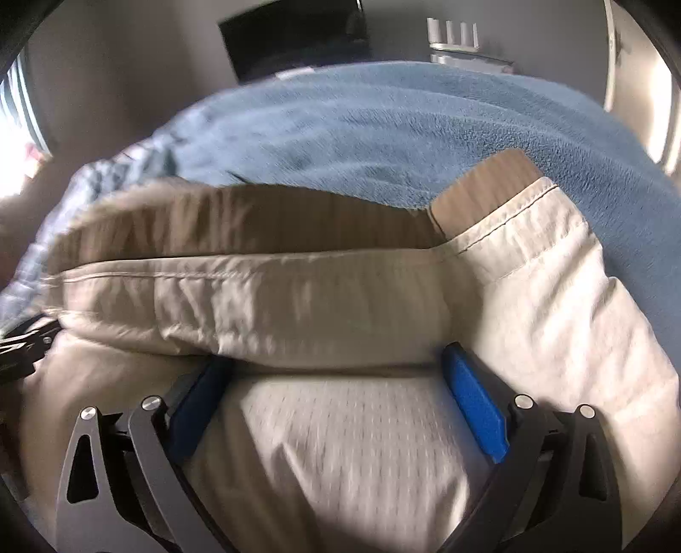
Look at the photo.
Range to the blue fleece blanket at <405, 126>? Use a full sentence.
Relative to the camera, the blue fleece blanket at <405, 126> sits at a depth of 200 mm.

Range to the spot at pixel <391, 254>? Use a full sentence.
Relative to the camera, the spot at pixel <391, 254> sits at a depth of 103 mm.

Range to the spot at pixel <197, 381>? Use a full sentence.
Relative to the camera, the spot at pixel <197, 381> sits at a depth of 78 mm.

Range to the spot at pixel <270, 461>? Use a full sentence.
Relative to the camera, the spot at pixel <270, 461> sits at a depth of 67 mm.

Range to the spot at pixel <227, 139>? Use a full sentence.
Relative to the camera, the spot at pixel <227, 139> sits at a depth of 296 mm.

